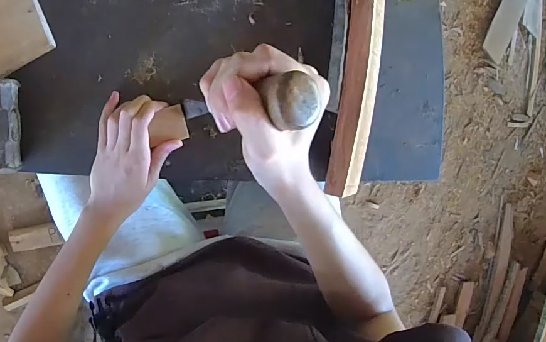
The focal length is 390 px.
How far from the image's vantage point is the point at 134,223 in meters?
0.453

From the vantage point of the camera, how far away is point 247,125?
21.4 centimetres

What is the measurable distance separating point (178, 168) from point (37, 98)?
15.49 inches

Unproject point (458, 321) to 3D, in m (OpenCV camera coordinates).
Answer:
(0.850, 0.641, 1.451)

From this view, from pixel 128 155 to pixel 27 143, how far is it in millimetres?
140

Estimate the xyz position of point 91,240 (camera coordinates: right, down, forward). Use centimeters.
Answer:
(-19.7, 8.1, 38.7)

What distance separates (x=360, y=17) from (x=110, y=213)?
0.359 m

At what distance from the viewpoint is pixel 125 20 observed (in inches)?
15.61

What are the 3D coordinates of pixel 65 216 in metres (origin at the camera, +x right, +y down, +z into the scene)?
(-0.257, 0.062, 0.431)

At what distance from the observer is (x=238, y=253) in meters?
0.461

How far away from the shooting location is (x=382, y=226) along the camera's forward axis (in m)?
1.368

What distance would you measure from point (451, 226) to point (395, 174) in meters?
1.127

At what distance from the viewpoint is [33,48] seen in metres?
0.361

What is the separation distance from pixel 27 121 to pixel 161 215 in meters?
0.211

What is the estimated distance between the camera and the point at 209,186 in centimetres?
77.4

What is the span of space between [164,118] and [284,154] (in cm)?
19.8

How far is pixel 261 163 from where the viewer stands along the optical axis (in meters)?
0.233

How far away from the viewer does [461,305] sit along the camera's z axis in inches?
57.13
